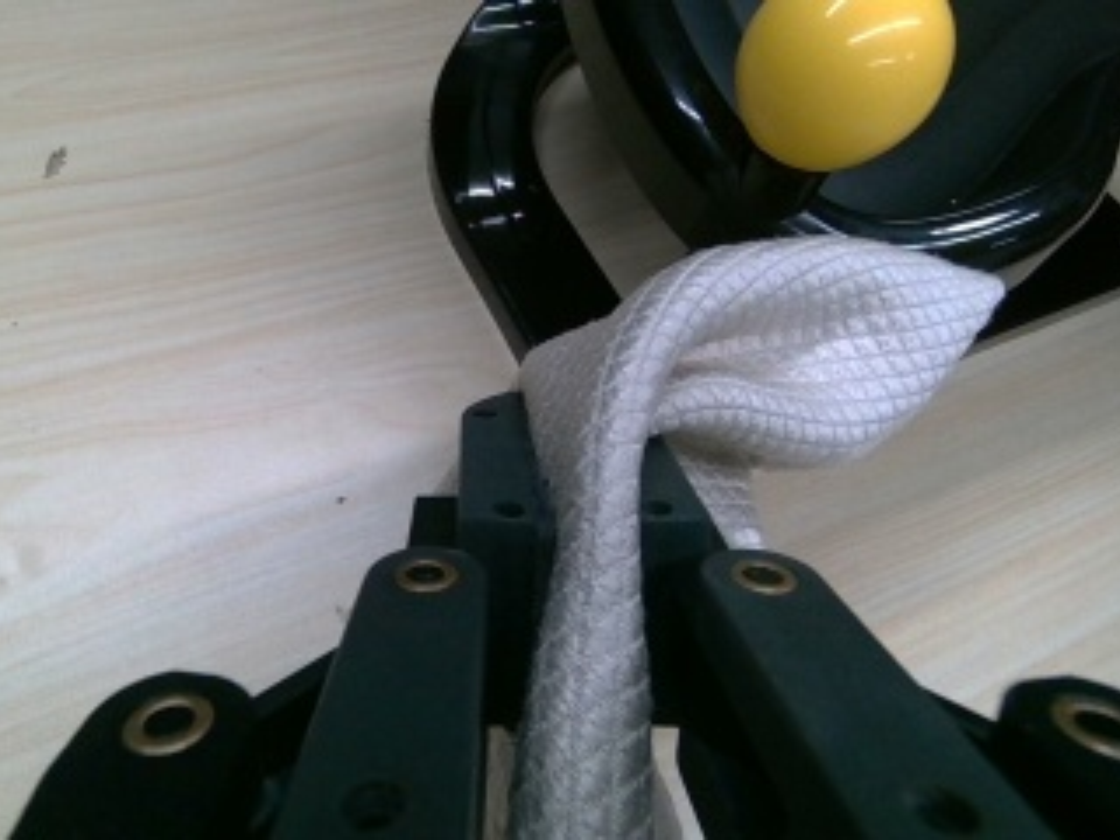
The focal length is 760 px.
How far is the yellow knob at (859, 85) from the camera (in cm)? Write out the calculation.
Real size ~ 3.3 cm
Endpoints: (736, 85), (943, 85)
Apparent size = 943 - 736 = 207 px
Depth = focal length * real size / apparent size = 760 * 3.3 / 207 = 12.1 cm
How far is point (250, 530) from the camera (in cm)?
21.0
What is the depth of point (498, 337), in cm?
25.4
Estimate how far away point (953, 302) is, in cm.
12.1
